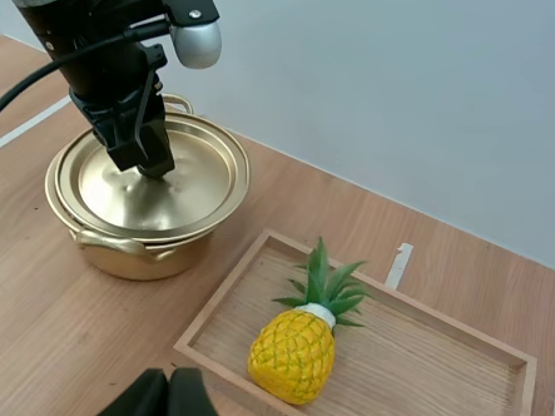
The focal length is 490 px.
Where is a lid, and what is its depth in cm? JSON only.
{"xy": [179, 206], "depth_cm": 40.8}
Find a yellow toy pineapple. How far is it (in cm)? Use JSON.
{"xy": [291, 360], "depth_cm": 33.4}
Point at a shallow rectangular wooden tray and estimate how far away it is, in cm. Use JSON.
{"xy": [421, 409], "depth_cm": 38.1}
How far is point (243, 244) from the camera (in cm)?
48.6
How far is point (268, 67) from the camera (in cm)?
52.7
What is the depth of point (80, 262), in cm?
45.0
